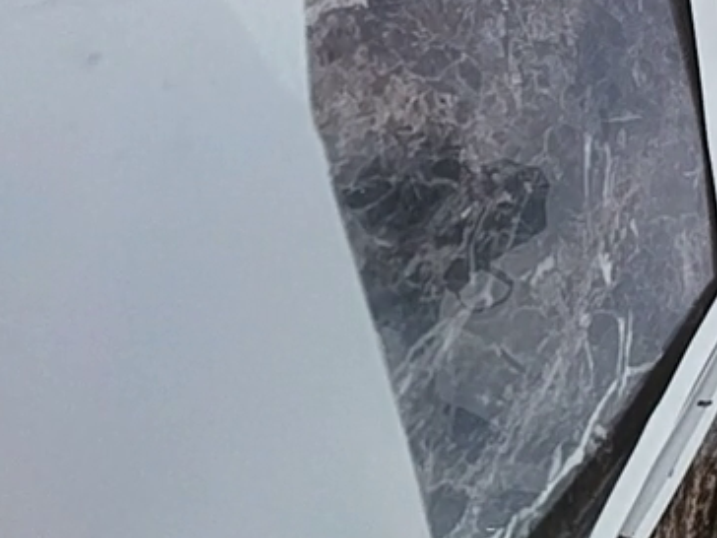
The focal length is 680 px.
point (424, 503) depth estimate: 17 centimetres
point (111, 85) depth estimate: 11 centimetres
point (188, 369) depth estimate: 12 centimetres
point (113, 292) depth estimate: 11 centimetres
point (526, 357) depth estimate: 20 centimetres
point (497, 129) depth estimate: 19 centimetres
